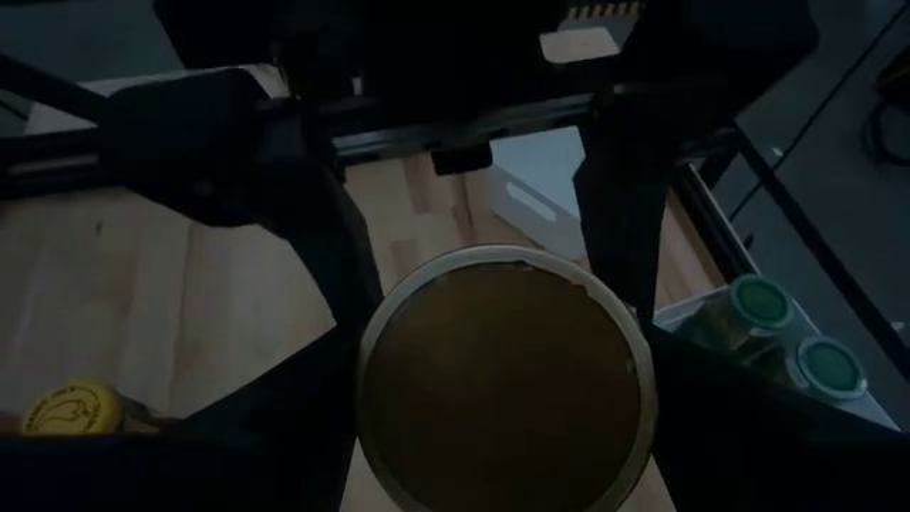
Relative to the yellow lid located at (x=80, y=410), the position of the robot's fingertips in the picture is higher.
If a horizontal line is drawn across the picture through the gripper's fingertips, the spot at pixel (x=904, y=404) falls below it.
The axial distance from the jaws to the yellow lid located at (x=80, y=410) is 0.129m.
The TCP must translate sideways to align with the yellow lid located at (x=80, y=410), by 0.238m to the left.
